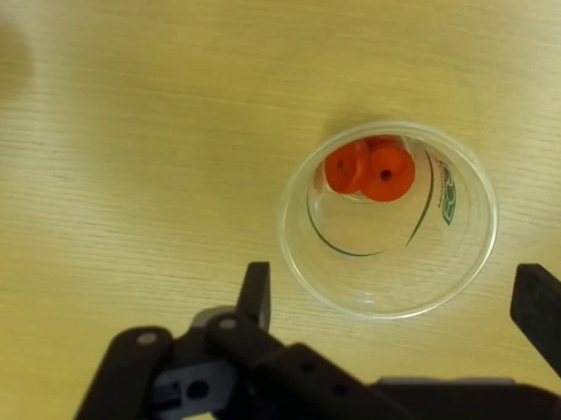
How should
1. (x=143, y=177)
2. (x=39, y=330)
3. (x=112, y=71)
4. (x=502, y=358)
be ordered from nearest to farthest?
(x=112, y=71) < (x=143, y=177) < (x=502, y=358) < (x=39, y=330)

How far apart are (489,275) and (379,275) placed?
8.1 cm

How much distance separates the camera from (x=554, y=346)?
0.13m

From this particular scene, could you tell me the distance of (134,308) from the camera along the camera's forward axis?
1.186 feet

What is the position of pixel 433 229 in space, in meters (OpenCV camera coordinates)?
(0.106, 0.013, 0.309)

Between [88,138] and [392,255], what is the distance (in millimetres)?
222

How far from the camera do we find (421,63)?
26.9 cm

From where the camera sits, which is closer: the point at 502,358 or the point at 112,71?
the point at 112,71

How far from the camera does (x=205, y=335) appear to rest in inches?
4.42

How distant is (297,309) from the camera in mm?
349

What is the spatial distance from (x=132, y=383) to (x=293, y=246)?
9.20 inches

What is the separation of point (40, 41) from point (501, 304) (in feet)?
1.18

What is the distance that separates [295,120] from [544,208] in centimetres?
17.9

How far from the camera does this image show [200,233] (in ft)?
1.08

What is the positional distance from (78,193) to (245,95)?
13.9cm

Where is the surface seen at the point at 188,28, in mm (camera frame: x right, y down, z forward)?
(-54, -108, 274)

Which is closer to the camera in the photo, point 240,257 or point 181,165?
point 181,165

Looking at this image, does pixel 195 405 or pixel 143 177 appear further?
pixel 143 177

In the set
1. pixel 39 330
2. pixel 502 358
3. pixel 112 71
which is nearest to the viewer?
pixel 112 71

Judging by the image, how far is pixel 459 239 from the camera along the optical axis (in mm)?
308

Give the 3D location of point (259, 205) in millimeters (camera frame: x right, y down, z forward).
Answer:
(-14, -3, 317)

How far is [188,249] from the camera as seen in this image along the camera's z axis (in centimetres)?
33.6

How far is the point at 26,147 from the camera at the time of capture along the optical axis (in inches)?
12.43
